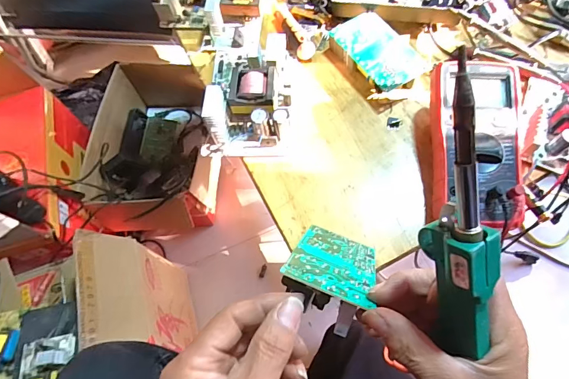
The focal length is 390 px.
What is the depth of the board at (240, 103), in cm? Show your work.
Opposite edges: (269, 36), (268, 156)
Physical size ~ 14.5 cm
Size in the image = sqrt((269 - 268)**2 + (156 - 36)**2) = 120 px
Distance = focal length * physical size / size in the image = 390 * 14.5 / 120 = 47.1 cm
